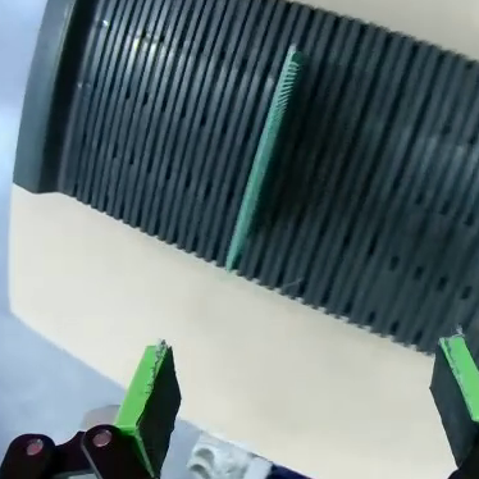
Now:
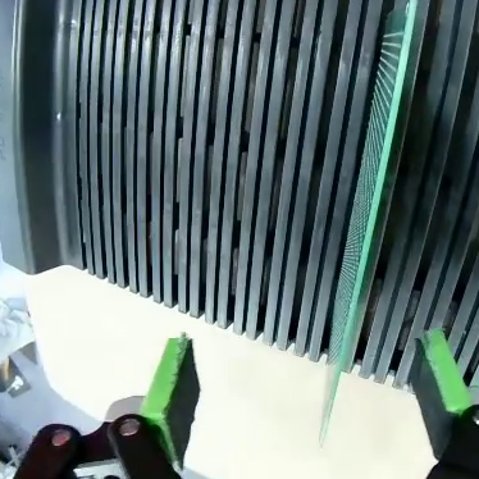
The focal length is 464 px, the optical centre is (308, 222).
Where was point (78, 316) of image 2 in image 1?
[53, 243]
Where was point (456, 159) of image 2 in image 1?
[328, 142]
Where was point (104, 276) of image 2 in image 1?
[88, 201]
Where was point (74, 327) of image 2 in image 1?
[47, 252]
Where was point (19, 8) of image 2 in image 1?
[71, 5]
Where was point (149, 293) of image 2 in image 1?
[120, 217]
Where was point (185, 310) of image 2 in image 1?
[143, 230]
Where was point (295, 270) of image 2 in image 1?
[222, 206]
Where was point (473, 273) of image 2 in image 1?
[332, 215]
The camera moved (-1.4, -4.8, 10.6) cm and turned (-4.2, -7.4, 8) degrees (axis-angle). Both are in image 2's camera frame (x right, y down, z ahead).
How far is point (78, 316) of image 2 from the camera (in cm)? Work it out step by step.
Match in image 1: (53, 243)
Lens distortion: too large to triangulate
Depth ≈ 29.5 cm
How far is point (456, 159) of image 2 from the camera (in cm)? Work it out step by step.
Match in image 1: (328, 142)
Lens distortion: too large to triangulate
Depth ≈ 15.6 cm
